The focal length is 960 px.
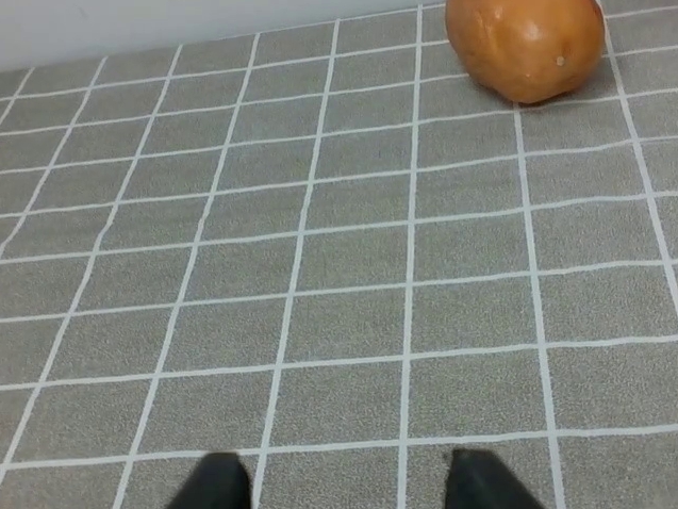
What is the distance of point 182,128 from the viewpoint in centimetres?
47.5

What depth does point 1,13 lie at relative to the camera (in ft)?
1.769

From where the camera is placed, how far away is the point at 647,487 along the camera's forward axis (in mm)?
276

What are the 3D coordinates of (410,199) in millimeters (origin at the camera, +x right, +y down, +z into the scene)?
(30, -23, 399)

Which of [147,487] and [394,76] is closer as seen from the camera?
[147,487]

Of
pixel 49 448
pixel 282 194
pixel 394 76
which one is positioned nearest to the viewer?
pixel 49 448

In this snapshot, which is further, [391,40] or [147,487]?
[391,40]

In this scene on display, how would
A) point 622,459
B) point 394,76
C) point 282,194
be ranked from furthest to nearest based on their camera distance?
point 394,76 > point 282,194 > point 622,459

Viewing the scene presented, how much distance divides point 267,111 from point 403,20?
0.100 meters

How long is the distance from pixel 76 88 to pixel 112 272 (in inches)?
6.69

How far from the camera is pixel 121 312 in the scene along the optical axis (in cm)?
37.5

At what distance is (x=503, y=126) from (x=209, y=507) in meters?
0.353

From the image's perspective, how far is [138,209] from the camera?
0.427 metres

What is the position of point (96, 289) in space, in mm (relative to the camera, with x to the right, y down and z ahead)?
(-99, 14, 389)

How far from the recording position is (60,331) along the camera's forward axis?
1.221 feet

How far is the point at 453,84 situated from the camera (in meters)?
0.463

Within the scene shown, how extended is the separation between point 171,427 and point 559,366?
0.131 metres

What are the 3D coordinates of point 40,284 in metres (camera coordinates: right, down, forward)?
(-0.123, 0.013, 0.397)

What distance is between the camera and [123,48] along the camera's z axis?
552mm

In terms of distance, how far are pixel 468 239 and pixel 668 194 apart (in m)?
0.078

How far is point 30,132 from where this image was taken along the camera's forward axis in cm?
49.7

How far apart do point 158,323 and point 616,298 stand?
0.169 meters
